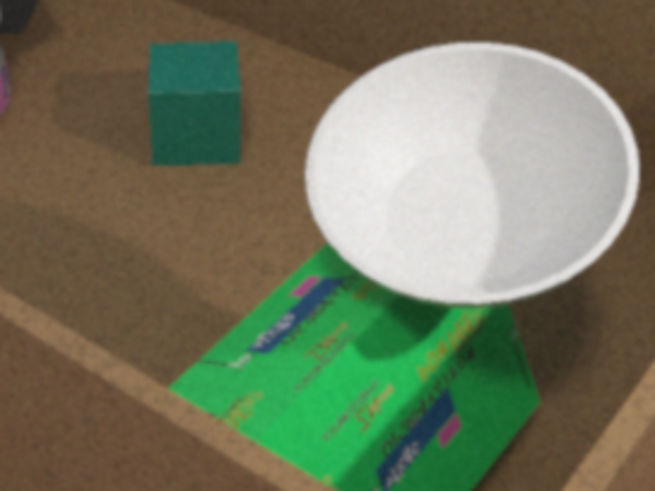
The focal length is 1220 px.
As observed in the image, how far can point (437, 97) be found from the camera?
493mm

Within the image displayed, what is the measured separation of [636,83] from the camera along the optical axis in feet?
2.165

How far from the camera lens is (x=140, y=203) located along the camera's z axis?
2.184 ft

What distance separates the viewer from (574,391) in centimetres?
57.9

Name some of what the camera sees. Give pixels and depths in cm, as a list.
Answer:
- block (193,104): 66.5 cm
- bowl (473,174): 48.9 cm

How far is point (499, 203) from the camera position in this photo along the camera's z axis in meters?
0.480

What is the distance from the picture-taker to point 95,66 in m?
0.766
